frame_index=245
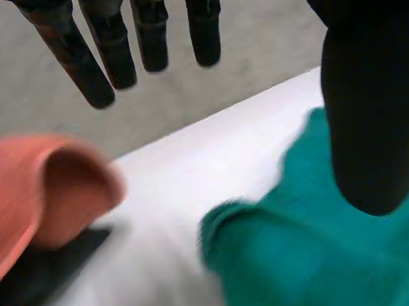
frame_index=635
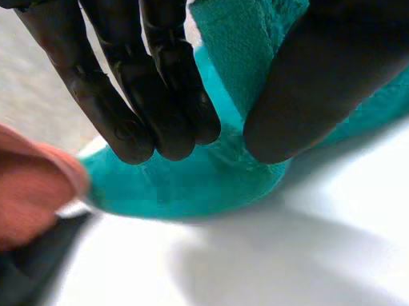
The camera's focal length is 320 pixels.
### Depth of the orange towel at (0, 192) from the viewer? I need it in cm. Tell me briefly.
20.9 cm or so.

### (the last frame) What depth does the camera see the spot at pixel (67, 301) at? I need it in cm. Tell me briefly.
Estimated at 21.9 cm.

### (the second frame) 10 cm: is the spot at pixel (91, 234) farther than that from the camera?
Yes

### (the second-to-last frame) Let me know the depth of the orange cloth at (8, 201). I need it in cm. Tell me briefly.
Its depth is about 21.9 cm.

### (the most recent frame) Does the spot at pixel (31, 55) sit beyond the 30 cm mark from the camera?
Yes

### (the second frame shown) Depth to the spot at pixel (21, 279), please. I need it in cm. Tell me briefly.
Close to 21.9 cm.

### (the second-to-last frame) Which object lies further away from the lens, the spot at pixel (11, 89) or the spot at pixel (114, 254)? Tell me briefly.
It would be the spot at pixel (11, 89).

